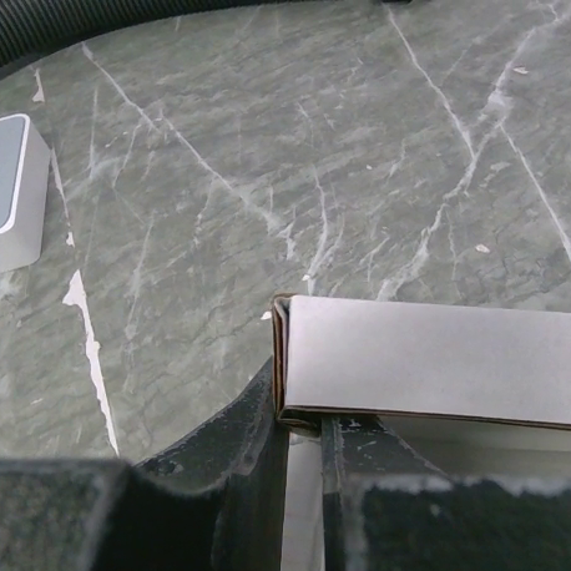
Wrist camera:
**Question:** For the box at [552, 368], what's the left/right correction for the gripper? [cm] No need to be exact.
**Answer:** 5 centimeters to the right

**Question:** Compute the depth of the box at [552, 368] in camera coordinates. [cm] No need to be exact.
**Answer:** 10 centimeters

